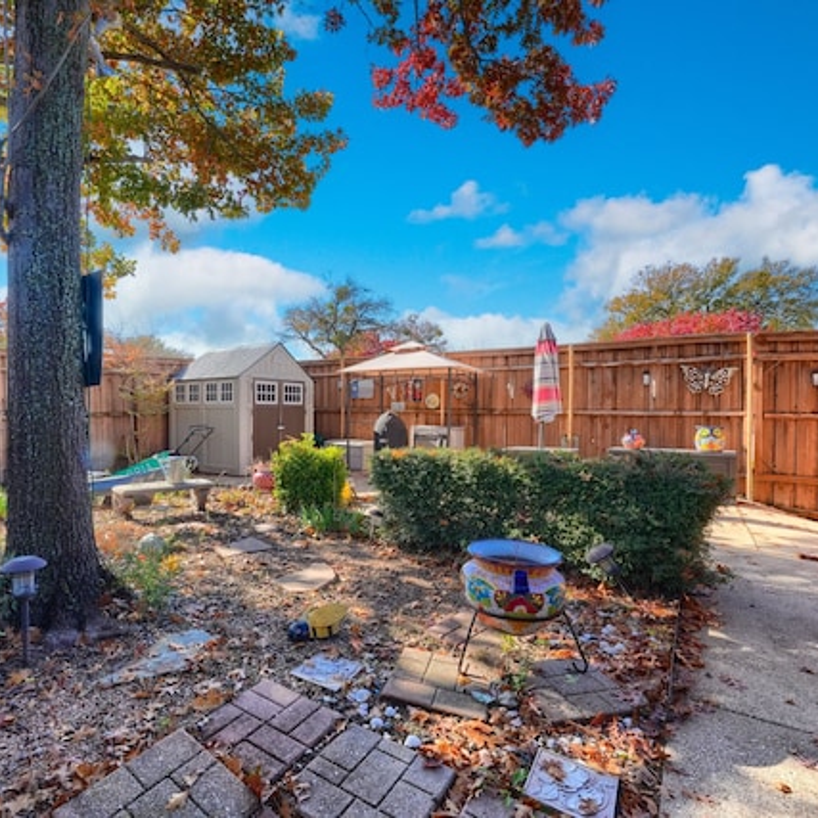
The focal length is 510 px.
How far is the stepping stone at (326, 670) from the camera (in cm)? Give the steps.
Endpoints: (295, 667), (354, 678)
Physical size: about 31.5 cm
Apparent size = sqrt((354 - 295)^2 + (678 - 667)^2) = 60 px
Distance from the camera = focal length * physical size / apparent size = 510 * 31.5 / 60 = 267.8 cm
